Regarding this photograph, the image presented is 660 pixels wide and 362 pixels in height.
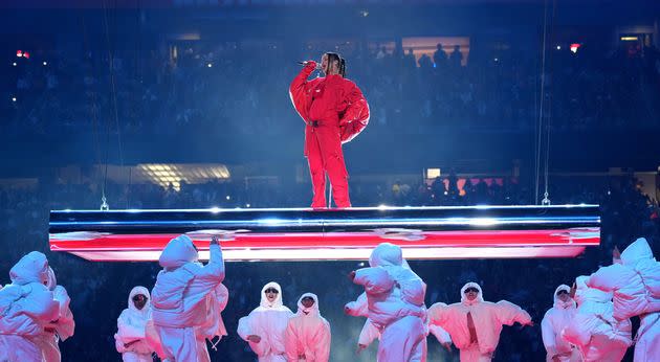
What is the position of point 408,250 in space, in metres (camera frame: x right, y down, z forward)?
(0.72, 0.64, 16.86)

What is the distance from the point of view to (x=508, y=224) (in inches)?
589

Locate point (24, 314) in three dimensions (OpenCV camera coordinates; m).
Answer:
(-2.47, 1.08, 14.75)

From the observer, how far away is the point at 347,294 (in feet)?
82.7

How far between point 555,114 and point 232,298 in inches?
297

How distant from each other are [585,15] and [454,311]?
1831cm

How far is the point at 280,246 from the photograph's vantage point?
16.2m

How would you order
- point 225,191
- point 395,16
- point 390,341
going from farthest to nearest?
point 395,16
point 225,191
point 390,341

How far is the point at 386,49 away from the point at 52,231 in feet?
68.0

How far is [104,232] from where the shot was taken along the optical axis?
50.1 ft

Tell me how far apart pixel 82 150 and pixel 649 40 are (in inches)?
491

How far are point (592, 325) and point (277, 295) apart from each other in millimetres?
4961

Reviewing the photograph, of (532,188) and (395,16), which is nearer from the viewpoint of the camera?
(532,188)

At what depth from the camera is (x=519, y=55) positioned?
106ft

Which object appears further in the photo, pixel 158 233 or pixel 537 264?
pixel 537 264

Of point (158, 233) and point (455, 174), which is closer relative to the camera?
point (158, 233)

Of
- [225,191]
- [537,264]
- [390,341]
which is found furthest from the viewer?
[225,191]

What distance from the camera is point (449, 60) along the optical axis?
1234 inches

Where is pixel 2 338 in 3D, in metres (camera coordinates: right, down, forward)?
(-2.68, 1.29, 14.95)

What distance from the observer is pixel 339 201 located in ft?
53.4

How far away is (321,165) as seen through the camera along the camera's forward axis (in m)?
16.6

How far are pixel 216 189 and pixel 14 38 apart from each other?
7.77 meters

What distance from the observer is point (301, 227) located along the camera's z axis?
1498cm
